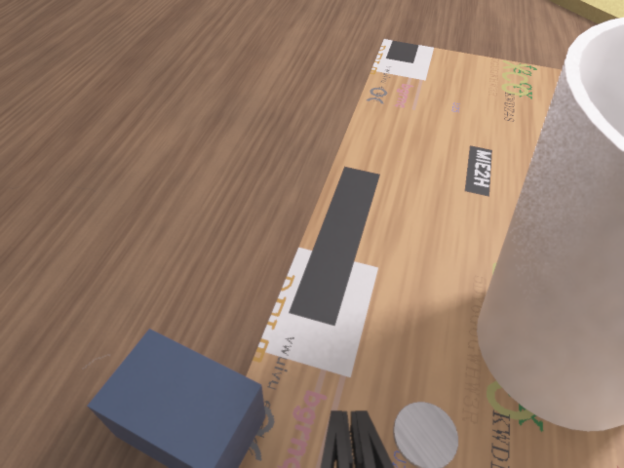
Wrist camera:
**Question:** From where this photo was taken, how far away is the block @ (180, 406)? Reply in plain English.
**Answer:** Roughly 0.132 m.

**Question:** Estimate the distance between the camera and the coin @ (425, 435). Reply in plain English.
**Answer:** That's 0.155 m.

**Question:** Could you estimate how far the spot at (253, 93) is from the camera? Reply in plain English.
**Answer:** It's about 0.288 m away.

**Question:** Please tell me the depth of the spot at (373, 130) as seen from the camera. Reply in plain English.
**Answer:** Around 0.267 m.

